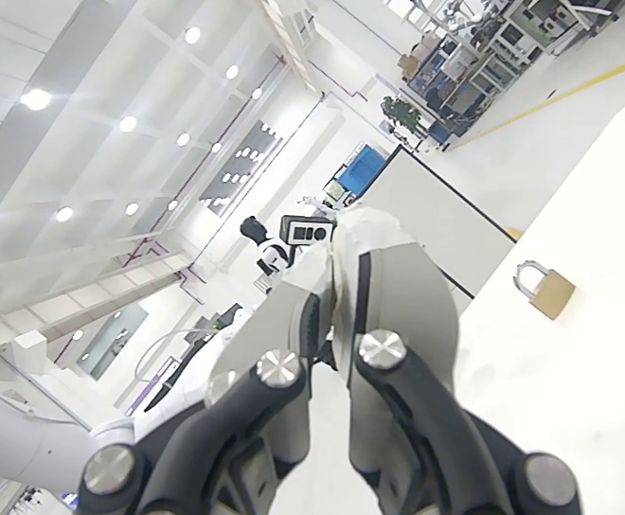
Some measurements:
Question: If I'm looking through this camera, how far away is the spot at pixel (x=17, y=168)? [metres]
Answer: Approximately 4.242 m

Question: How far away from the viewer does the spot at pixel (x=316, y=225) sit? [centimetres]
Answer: Approximately 60.0 cm

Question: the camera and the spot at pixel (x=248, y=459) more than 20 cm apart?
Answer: No

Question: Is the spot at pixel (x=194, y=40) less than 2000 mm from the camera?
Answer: No

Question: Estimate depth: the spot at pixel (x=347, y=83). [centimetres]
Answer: Approximately 670.8 cm

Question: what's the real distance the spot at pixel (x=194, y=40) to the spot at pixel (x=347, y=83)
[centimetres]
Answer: Approximately 243.1 cm

